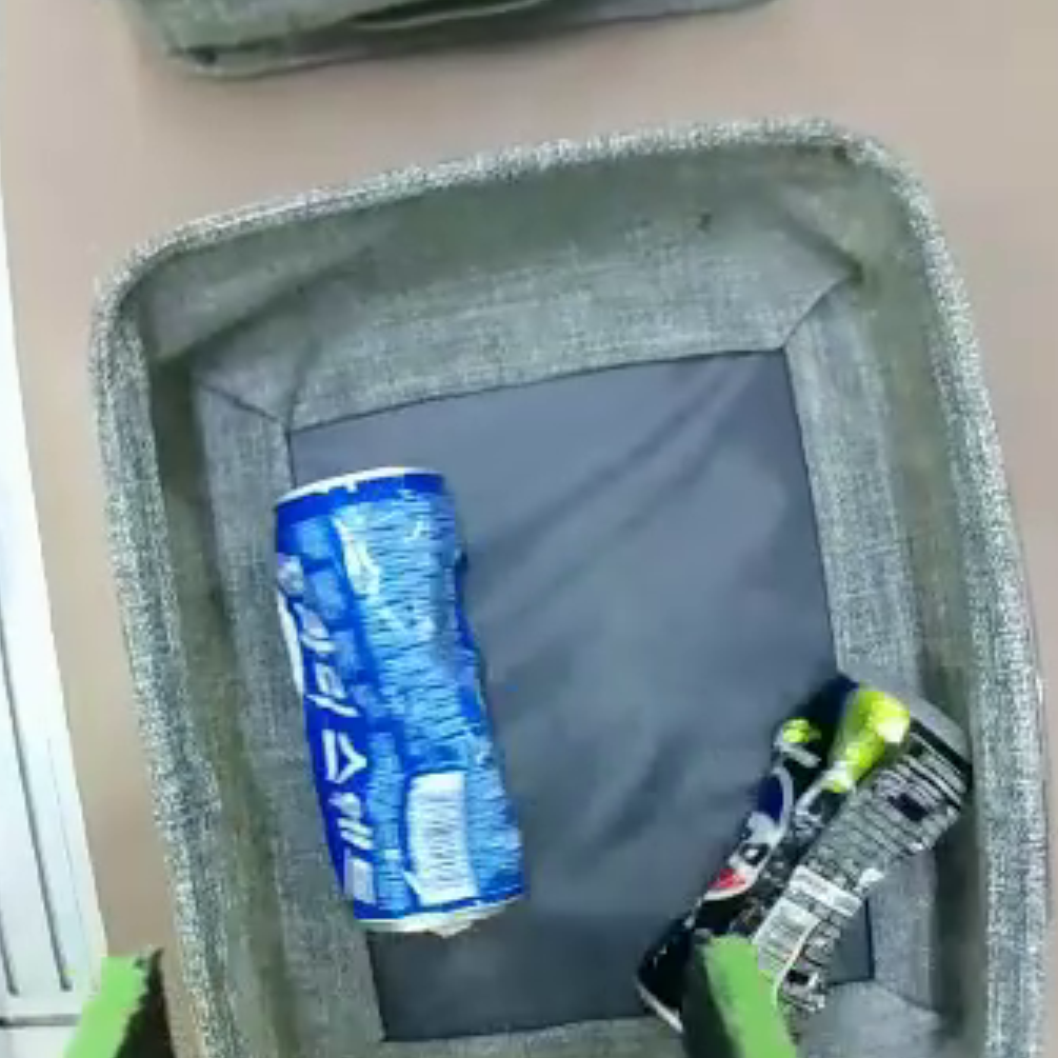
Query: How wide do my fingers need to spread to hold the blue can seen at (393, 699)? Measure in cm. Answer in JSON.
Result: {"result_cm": 5.3}
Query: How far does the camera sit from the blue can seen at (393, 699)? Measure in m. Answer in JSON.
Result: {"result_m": 0.312}
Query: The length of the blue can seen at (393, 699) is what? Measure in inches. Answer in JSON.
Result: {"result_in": 5.2}
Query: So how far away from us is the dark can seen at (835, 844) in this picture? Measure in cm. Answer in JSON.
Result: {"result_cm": 29.2}
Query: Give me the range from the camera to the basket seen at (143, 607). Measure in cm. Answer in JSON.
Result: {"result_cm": 28.8}
